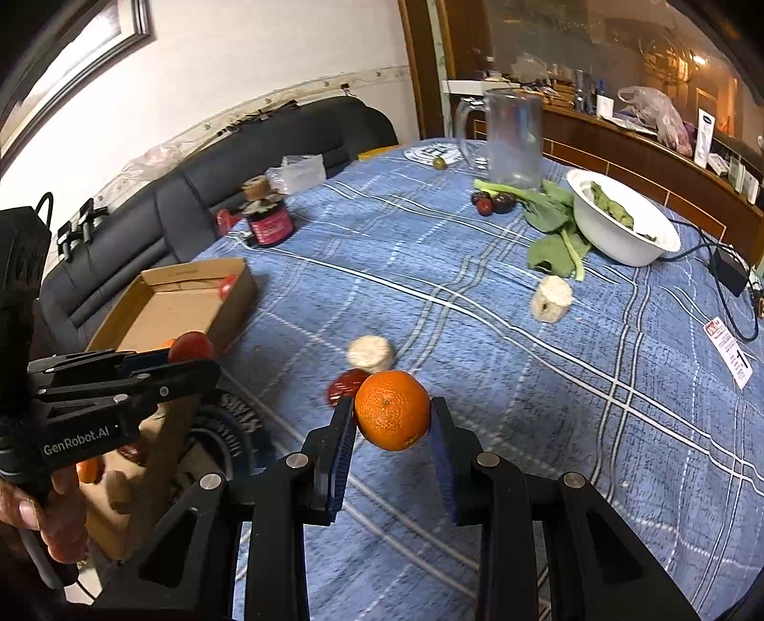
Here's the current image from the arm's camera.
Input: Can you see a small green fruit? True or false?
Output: true
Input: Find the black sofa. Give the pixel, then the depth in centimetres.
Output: (190,191), 81.9 centimeters
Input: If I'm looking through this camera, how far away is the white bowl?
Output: The camera is 20.5 centimeters from the white bowl.
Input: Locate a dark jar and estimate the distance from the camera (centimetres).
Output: (269,222), 32.3 centimeters
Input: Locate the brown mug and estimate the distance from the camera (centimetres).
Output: I can't spot any brown mug.
